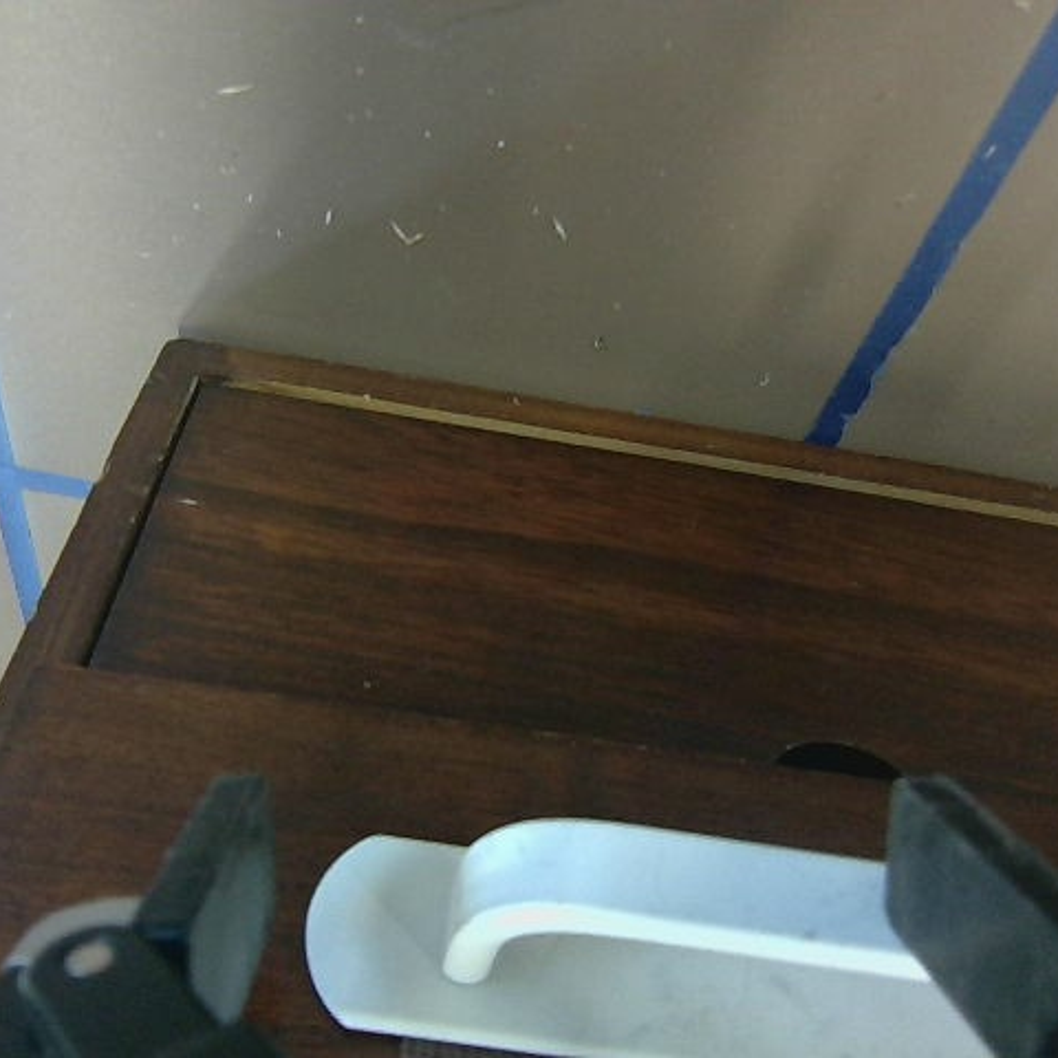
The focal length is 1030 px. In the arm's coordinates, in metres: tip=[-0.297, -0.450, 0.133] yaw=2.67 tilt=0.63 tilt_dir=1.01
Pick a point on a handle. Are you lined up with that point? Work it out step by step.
Handle: pixel (587, 884)
Where the gripper would land if it went straight down: (578, 776)
Offset right in the image ≈ 0.001 m
Offset up in the image ≈ 0.003 m
Image right, in the arm's axes = (cos(yaw), sin(yaw)) = (cos(2.67), sin(2.67)) = (-0.891, 0.454)
Image up, in the arm's axes = (-sin(yaw), cos(yaw)) = (-0.454, -0.891)
Move = offset right × image right + offset up × image up = 0.001 × (-0.891, 0.454) + 0.003 × (-0.454, -0.891) = (-0.002, -0.002) m
Target = tip + move = (-0.297, -0.450) + (-0.002, -0.002) = (-0.299, -0.452) m
Length of the move = √((-0.002)² + (-0.002)²) = 0.003 m
Lined up (within 0.02 m)? 0.003 < 0.02, so yes
